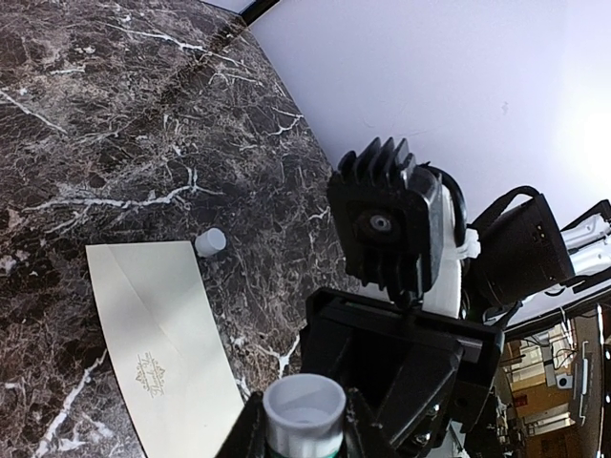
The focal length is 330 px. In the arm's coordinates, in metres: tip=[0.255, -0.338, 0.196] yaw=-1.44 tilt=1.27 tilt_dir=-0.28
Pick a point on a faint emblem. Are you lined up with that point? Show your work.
Faint emblem: at (149, 372)
Spot straight below the gripper: (305, 403)
Error right in the image ~ 0.034 m, ignoring height (the point only appears left of the landing spot because of the viewpoint)
Error up in the image ~ 0.034 m
Image right, in the arm's axes = (cos(yaw), sin(yaw)) = (cos(-1.44), sin(-1.44)) = (0.130, -0.991)
Image up, in the arm's axes = (-sin(yaw), cos(yaw)) = (0.991, 0.130)
Move = error right * image right + error up * image up = 0.034 * (0.130, -0.991) + 0.034 * (0.991, 0.130) = (0.038, -0.029) m
New position = tip + move = (0.255, -0.338) + (0.038, -0.029) = (0.293, -0.367) m
Length of the move = sqrt(0.038**2 + (-0.029)**2) = 0.048 m
Lined up (within 0.02 m)? 0.048 >= 0.02, so no
